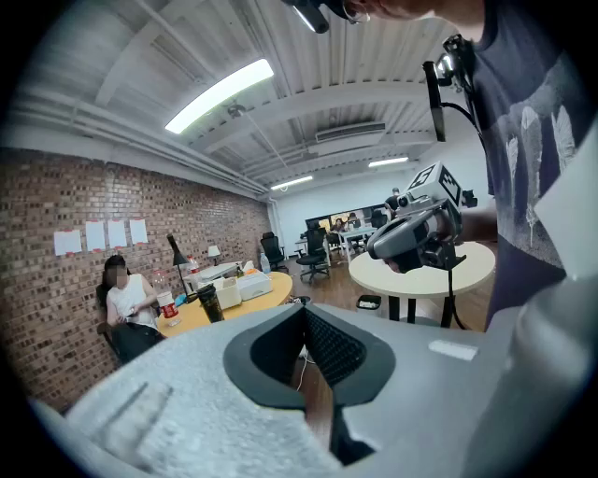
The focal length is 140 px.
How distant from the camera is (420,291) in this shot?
418mm

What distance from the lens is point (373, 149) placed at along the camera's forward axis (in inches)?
133.23

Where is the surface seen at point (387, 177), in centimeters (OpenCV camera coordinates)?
(308.2, -205.6, 435.7)

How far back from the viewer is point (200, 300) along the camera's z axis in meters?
0.482

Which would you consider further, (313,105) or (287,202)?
(287,202)

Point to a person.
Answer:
(126,303)

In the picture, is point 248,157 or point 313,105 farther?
point 248,157

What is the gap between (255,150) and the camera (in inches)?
105.70

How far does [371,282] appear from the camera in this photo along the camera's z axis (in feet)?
2.089

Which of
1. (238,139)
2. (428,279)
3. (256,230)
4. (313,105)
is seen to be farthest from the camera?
(256,230)

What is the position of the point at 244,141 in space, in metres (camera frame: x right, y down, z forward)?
(-1.066, -1.782, 2.270)

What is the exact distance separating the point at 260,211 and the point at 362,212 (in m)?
3.536

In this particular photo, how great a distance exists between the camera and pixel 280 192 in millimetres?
4625

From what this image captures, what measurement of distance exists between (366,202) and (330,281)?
3.400 m

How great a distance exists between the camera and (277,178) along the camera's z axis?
182.86 inches

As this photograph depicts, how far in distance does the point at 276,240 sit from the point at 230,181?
1.947 metres

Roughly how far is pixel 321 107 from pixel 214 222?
2.668 metres

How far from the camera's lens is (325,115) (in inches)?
77.54
